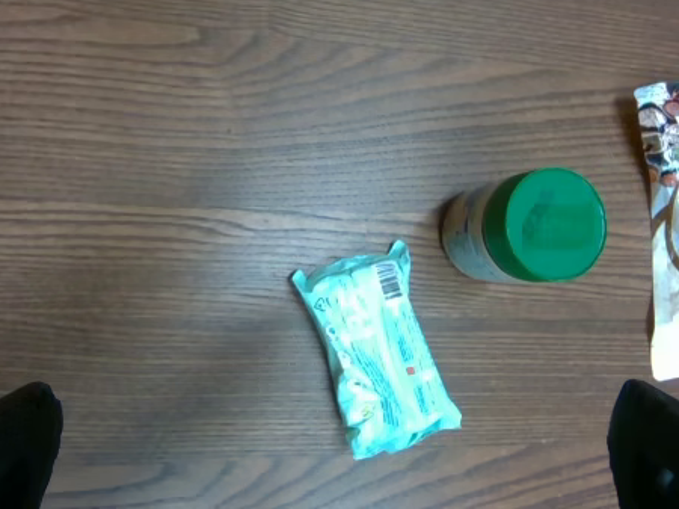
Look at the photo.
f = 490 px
Input: What width must the gripper clear to close on the green-lidded jar seen at (x=522, y=228) in cm? A rough figure will do.
Output: 6
Input: Length of the green-lidded jar seen at (x=522, y=228) (longest side) in cm? A rough figure will do.
Output: 10
Input: Quick one: depth of the green-lidded jar seen at (x=522, y=228) in cm? A rough figure will do.
Output: 27
